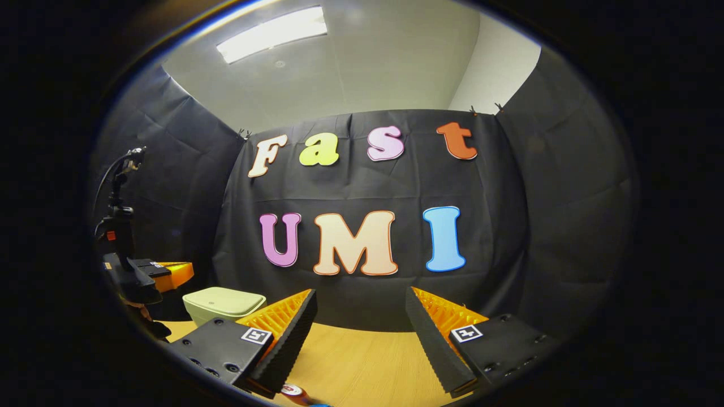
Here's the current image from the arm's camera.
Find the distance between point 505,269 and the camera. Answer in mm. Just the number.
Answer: 560
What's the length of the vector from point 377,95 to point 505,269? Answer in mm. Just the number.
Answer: 2662
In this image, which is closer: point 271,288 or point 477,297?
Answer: point 477,297
